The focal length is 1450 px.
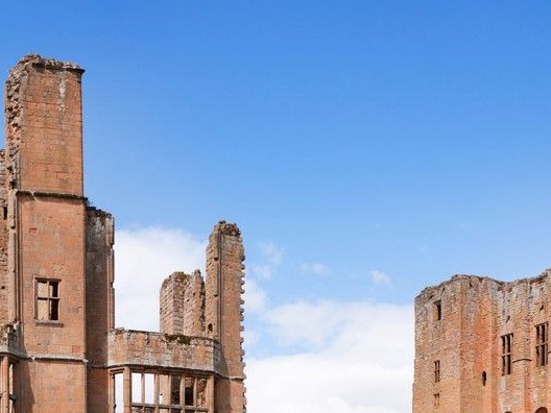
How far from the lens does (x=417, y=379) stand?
78500 millimetres

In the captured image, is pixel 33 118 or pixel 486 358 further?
pixel 486 358

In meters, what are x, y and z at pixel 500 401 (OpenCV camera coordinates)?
(11.47, 9.93, 73.85)

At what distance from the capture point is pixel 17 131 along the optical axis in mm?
45943

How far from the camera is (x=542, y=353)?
71712 mm

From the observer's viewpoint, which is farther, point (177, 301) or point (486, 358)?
point (486, 358)

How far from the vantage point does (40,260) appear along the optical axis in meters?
45.1

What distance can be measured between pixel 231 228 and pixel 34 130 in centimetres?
807

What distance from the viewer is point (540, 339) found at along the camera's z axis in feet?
236

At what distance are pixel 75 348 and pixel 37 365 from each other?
1349 mm

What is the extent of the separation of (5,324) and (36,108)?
6.91m

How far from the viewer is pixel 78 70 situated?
4654cm

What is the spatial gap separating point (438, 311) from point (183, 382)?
3298 centimetres

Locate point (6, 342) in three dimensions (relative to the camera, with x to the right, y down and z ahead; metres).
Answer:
(-8.07, 4.09, 43.30)

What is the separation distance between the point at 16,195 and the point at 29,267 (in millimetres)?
2299

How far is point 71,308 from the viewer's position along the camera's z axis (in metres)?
45.1

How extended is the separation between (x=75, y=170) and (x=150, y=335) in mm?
5811

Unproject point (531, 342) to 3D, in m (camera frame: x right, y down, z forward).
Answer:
(12.78, 6.80, 72.35)

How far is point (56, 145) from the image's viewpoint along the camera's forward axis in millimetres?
45949

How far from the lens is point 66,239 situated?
1793 inches
